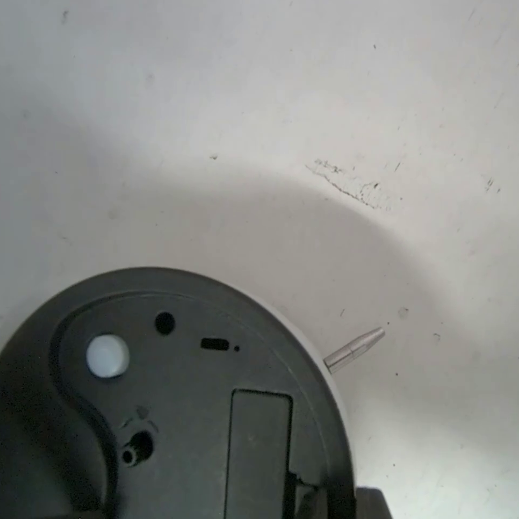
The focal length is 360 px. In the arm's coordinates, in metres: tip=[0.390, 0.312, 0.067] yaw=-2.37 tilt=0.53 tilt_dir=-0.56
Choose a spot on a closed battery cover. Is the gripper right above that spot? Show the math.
Closed battery cover: pixel (257, 491)
Going straight down, the gripper lands at: (325, 431)
Gap right in the picture ≈ -0.014 m
Gap up in the picture ≈ 0.000 m
Picture right, in the arm's axes = (cos(yaw), sin(yaw)) = (cos(-2.37), sin(-2.37)) = (-0.717, -0.697)
Picture up, in the arm's axes = (-sin(yaw), cos(yaw)) = (0.697, -0.717)
Move = gap right × picture right + gap up × picture up = -0.014 × (-0.717, -0.697) + 0.000 × (0.697, -0.717) = (0.010, 0.010) m
Goal = tip + move = (0.390, 0.312) + (0.010, 0.010) = (0.400, 0.322) m
Distance to move = √(0.010² + 0.010²) = 0.014 m
Lined up (within 0.02 m)? 0.014 < 0.02, so yes
